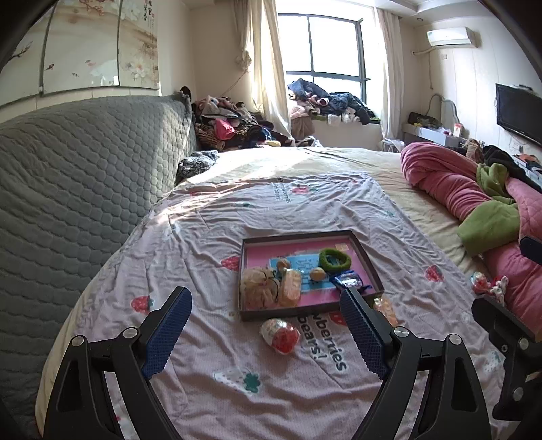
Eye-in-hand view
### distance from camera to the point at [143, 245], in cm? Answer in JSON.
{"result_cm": 58.4}

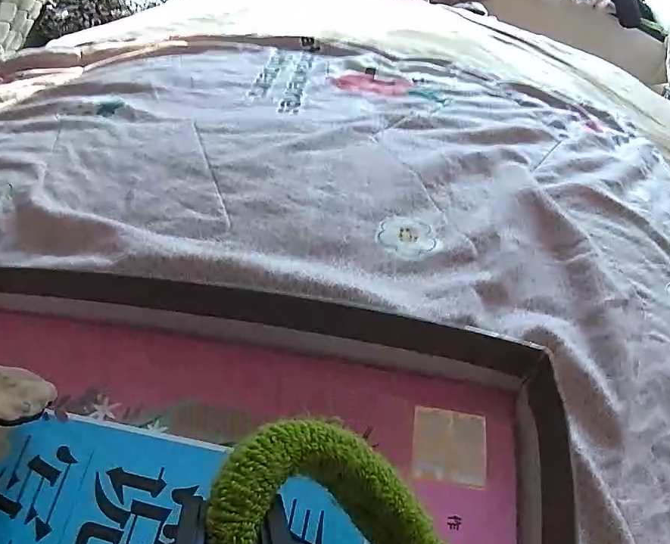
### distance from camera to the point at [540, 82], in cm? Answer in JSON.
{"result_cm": 66.4}

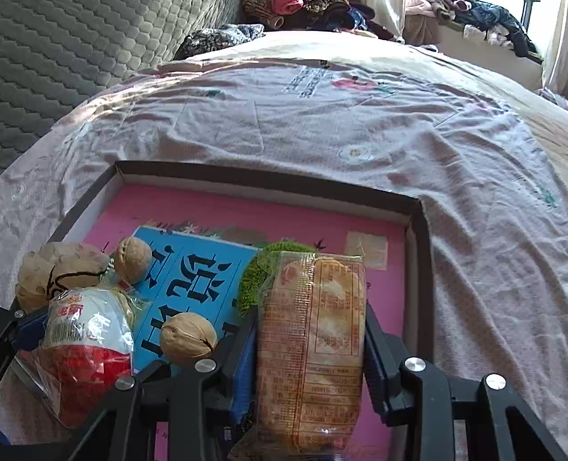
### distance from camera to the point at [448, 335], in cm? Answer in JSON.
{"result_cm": 15.1}

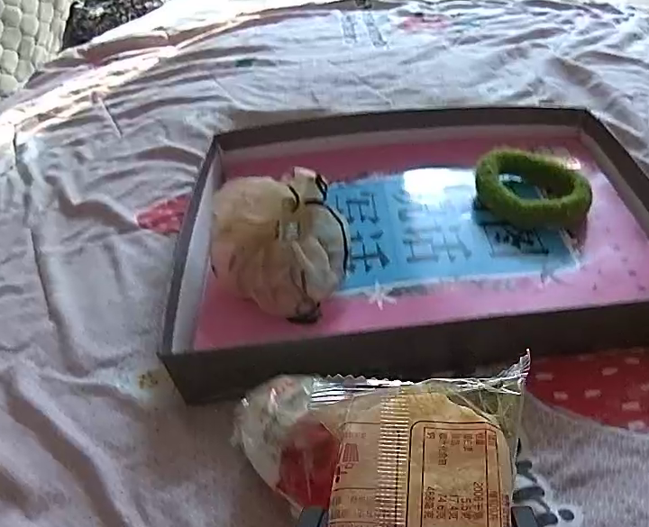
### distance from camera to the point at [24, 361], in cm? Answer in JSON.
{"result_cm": 31.6}

